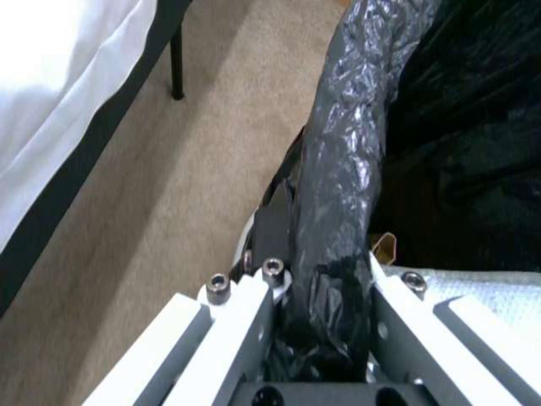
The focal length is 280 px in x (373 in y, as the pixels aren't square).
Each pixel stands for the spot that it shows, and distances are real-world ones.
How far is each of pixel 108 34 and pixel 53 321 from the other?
397mm

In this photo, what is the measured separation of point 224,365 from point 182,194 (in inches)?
21.10

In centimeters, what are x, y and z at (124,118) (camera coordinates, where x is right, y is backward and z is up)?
(-31.5, -59.7, 13.5)

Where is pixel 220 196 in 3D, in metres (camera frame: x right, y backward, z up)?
(-0.105, -0.589, 0.008)

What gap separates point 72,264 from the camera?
0.466 m

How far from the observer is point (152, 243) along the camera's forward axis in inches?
20.26

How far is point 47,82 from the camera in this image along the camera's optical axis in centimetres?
15.1

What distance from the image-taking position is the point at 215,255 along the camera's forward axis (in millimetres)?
539

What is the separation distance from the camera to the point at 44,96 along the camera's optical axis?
5.98 inches

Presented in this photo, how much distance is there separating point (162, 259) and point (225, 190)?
169 millimetres

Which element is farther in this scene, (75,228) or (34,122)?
(75,228)

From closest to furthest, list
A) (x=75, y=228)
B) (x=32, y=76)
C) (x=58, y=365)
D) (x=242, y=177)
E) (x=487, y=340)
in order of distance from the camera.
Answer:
(x=487, y=340), (x=32, y=76), (x=58, y=365), (x=75, y=228), (x=242, y=177)

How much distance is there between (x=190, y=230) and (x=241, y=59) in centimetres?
41.4

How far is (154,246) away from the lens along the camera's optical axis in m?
0.514

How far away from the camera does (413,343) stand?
66 mm

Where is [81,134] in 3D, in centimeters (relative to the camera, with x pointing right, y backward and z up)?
(-14.1, -20.4, 3.7)

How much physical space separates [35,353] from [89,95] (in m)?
0.382

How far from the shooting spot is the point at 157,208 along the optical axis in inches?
21.38

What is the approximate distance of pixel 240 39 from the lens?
797 millimetres

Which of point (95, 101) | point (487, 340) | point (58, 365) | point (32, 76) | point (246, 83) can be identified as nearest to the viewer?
point (487, 340)

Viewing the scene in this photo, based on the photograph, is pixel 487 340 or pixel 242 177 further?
pixel 242 177

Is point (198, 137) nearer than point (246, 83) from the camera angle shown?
Yes

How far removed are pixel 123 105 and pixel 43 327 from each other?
0.294m
